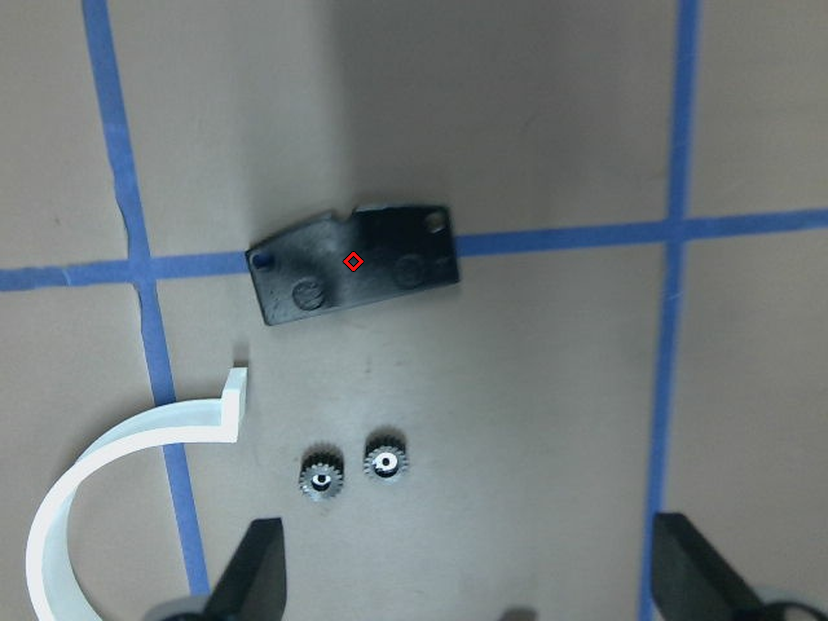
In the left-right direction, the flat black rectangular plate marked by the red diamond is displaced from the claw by 4.1 cm to the left.
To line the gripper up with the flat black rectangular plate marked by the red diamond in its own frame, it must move 6.8 cm up.
